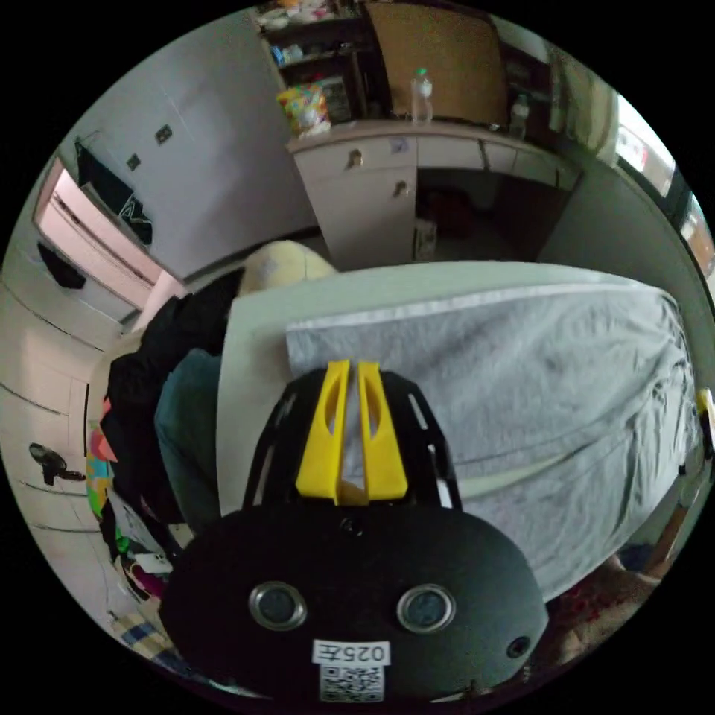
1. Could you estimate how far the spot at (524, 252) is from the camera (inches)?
approx. 36.6 inches
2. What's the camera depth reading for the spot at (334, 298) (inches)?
approx. 8.3 inches
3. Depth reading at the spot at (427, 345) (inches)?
approx. 7.1 inches
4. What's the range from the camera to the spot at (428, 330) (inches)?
approx. 7.2 inches
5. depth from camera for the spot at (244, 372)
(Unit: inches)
approx. 7.8 inches
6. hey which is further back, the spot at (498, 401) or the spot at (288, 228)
the spot at (288, 228)
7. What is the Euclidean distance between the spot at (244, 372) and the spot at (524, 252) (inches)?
approx. 59.6 inches
